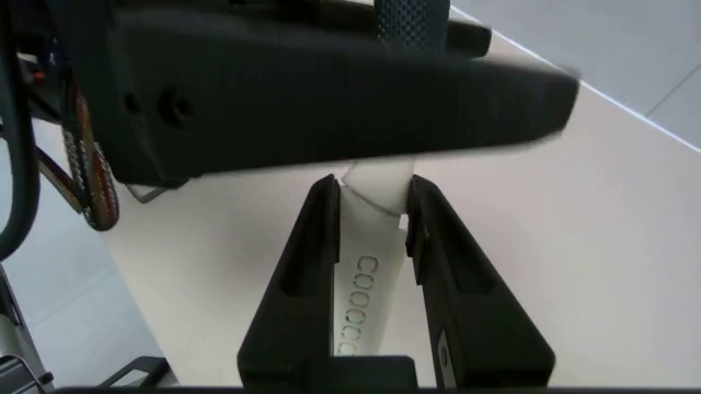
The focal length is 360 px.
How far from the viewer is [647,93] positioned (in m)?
0.399

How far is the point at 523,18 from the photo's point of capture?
1.515 feet

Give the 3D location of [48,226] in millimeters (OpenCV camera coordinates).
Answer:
(-1103, 111, 1304)

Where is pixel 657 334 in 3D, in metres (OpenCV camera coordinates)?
(0.256, 0.115, 0.294)

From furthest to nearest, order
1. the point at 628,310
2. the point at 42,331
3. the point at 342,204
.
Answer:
the point at 42,331
the point at 628,310
the point at 342,204

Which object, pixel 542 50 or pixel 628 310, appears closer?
pixel 628 310

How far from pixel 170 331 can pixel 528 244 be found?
338mm

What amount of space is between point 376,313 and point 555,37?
46.4 cm

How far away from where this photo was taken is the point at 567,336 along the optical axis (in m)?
0.297

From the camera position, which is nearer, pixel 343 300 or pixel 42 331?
pixel 343 300

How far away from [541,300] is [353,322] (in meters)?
0.243

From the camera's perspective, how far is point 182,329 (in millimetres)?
323

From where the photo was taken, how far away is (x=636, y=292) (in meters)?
0.309

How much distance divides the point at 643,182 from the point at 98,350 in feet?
4.793

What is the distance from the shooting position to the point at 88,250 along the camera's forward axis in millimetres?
1295

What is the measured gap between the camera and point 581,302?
0.308 metres

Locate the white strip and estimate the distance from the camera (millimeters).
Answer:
(367,278), 127 millimeters

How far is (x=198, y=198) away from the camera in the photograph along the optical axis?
0.379 metres
